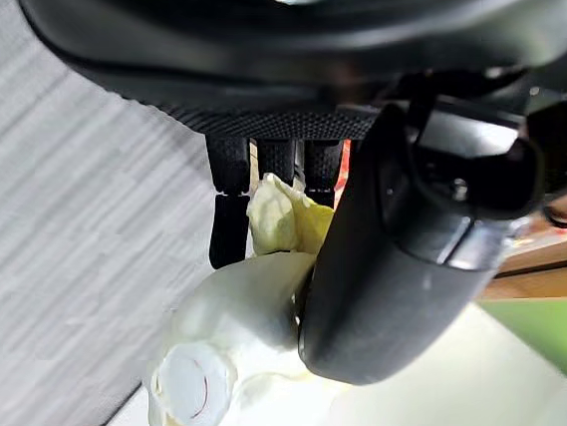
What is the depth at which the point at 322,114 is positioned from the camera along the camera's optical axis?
0.253ft

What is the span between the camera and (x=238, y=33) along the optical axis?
47 mm

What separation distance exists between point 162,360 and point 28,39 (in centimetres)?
91.5

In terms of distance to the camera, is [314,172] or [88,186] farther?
[88,186]

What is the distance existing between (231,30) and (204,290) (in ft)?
0.218

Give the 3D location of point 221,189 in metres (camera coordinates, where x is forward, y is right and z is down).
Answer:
(0.144, -0.028, -0.011)

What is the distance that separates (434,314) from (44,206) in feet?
3.857

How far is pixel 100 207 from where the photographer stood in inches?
45.01

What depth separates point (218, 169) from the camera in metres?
0.138

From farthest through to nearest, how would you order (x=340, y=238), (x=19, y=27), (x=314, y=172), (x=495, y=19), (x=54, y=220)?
(x=54, y=220) > (x=19, y=27) > (x=314, y=172) > (x=340, y=238) > (x=495, y=19)

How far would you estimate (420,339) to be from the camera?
0.199 ft

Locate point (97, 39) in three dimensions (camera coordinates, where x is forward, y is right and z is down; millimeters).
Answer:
(51, -29, -27)

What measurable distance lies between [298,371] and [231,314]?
0.025m

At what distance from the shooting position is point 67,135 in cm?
88.9

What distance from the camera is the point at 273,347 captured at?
0.264 feet

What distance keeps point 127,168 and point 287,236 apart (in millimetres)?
1160

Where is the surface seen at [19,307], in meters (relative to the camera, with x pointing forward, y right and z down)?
(1.139, -0.949, 0.343)

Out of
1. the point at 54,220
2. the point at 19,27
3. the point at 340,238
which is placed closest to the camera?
the point at 340,238

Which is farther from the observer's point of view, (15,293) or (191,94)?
(15,293)

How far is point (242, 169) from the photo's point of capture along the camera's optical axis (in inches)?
5.47

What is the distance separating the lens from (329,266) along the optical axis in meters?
0.068

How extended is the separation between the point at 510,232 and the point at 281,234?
8.0 centimetres

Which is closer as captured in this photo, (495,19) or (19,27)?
(495,19)
